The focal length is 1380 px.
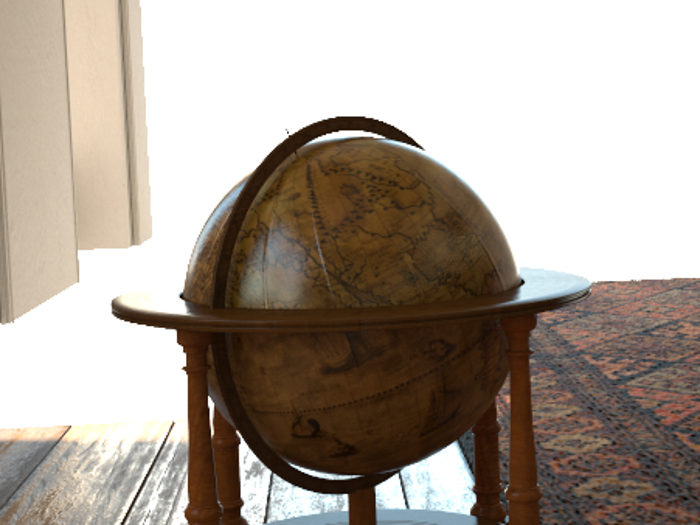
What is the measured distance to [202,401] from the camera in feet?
10.9

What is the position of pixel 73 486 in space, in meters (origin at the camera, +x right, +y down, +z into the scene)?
(-1.12, 0.91, 5.72)

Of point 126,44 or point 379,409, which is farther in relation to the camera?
point 126,44

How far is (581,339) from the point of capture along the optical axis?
883cm

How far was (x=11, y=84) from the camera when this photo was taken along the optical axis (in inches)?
455

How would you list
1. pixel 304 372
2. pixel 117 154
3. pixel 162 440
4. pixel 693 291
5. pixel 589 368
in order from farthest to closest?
1. pixel 117 154
2. pixel 693 291
3. pixel 589 368
4. pixel 162 440
5. pixel 304 372

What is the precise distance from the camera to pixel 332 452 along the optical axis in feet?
11.4

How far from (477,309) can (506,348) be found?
40 centimetres

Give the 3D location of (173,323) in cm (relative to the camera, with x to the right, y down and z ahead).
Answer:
(-41, 14, 326)

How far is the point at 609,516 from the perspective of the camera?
480cm

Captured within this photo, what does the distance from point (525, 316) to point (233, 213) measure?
0.75 m

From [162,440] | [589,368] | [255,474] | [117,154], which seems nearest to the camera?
[255,474]

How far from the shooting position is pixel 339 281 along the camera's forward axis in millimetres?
3285

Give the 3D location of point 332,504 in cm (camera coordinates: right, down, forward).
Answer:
(-6, 92, 524)

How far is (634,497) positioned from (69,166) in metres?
9.94

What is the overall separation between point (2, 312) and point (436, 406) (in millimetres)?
8280

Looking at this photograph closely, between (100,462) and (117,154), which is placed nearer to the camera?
(100,462)

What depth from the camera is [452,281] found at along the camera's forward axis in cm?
335

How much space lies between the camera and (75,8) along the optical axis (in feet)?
60.0

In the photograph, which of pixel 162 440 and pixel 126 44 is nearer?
pixel 162 440

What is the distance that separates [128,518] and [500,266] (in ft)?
7.53

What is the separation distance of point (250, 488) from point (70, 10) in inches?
543

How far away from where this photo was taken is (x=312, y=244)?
3317mm
